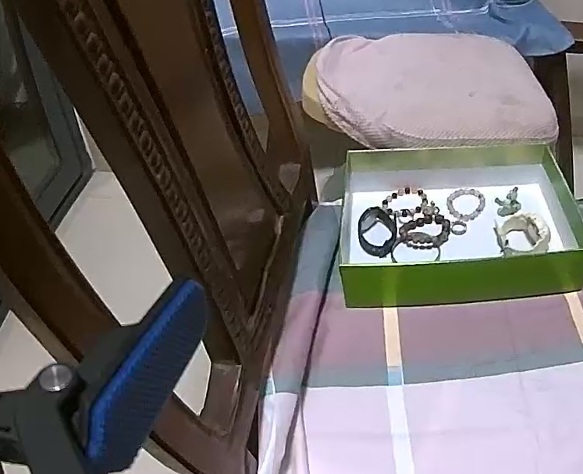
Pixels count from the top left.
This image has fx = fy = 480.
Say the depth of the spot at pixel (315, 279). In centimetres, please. 53.7
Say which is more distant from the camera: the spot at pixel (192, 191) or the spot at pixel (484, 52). spot at pixel (484, 52)
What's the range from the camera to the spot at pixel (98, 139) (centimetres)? 27.1
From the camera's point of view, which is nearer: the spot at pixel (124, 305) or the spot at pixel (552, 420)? spot at pixel (552, 420)
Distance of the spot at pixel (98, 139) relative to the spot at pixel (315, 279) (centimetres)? 31.9
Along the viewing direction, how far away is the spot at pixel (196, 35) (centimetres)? 35.3
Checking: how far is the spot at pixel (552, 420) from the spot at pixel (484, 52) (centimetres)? 66.7
